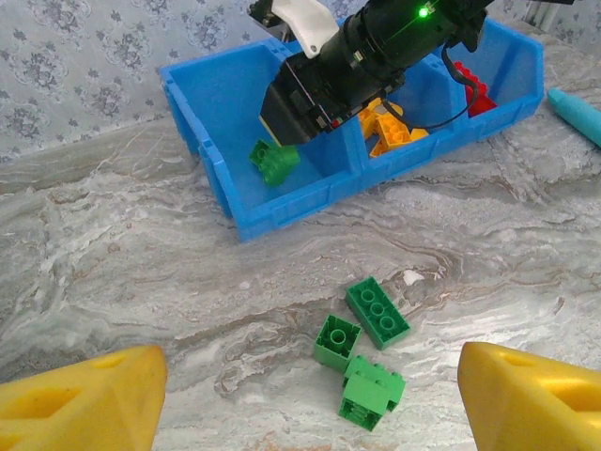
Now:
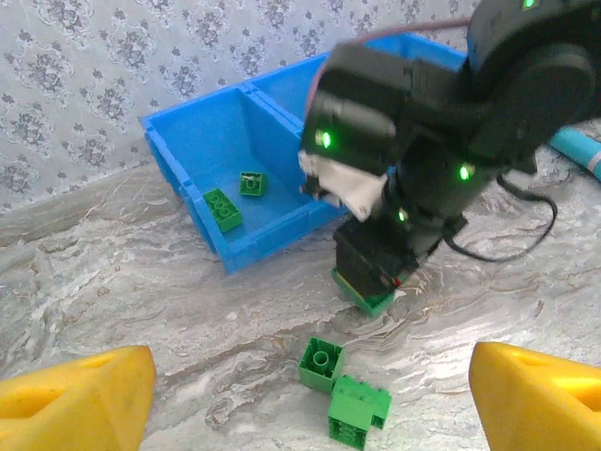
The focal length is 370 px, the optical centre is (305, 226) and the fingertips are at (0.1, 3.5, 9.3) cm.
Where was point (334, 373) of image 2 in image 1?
[351, 353]
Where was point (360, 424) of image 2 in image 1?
[375, 408]
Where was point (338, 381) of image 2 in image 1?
[352, 362]
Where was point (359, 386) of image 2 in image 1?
[374, 369]
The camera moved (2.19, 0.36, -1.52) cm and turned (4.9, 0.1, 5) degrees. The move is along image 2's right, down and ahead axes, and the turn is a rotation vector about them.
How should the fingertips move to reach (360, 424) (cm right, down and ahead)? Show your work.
In image 1: (375, 408)
Lens distortion: small
With the camera's turn undone = (375, 408) rotated by (-4.9, -0.1, -5) degrees = (395, 442)
Parallax in x = 395 - 360 = 35 px
Pixels from centre = 395 - 305 = 90 px
Depth = (focal length * move right - pixels from centre * move ahead) / parallax = (370 * 2.19 - 90 * (-1.52)) / 35 = (810.3 - (-136.8)) / 35 = 947.1 / 35 = 27.1 cm
Right of the camera: about 4.1 cm
Down from the camera: about 14.7 cm
Offset = (right, down, depth) - fingertips = (4.1, 14.7, 27.1) - (0.1, 3.5, 9.3) = (4.0, 11.2, 17.8) cm
Would the fingertips close on that exact spot? no
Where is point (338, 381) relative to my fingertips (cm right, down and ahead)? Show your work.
In image 1: (352, 362)
Lens distortion: small
With the camera's turn undone = (352, 362) rotated by (-4.9, -0.1, -5) degrees = (367, 394)
Parallax in x = 367 - 338 = 29 px
Pixels from centre = 367 - 305 = 62 px
Depth = (focal length * move right - pixels from centre * move ahead) / parallax = (370 * 2.19 - 62 * (-1.52)) / 29 = (810.3 - (-94.24)) / 29 = 904.54 / 29 = 31.2 cm
Right of the camera = (x - centre x) * depth / focal length = (338 - 305) * 31.2 / 370 = 2.8 cm
Down from the camera = (y - centre y) * depth / focal length = (381 - 226) * 31.2 / 370 = 13.1 cm
Offset = (right, down, depth) - fingertips = (2.8, 13.1, 31.2) - (0.1, 3.5, 9.3) = (2.7, 9.6, 21.9) cm
Would the fingertips close on that exact spot? no
